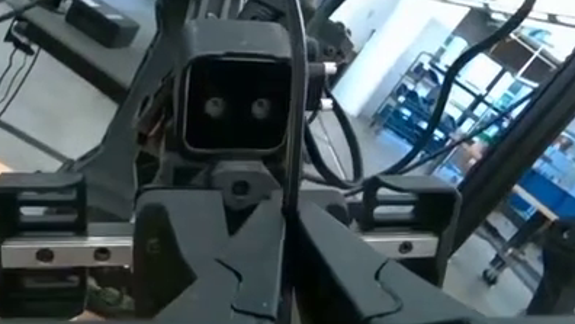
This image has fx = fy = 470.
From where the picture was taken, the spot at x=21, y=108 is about 240.3 centimeters away.
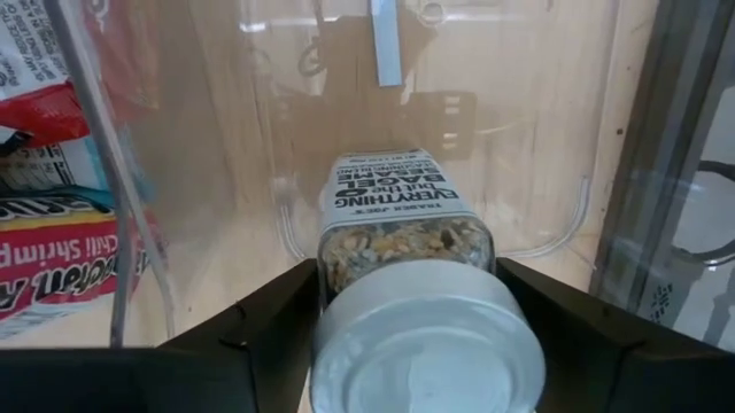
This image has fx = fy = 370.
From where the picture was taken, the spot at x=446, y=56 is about 15.6 centimeters away.
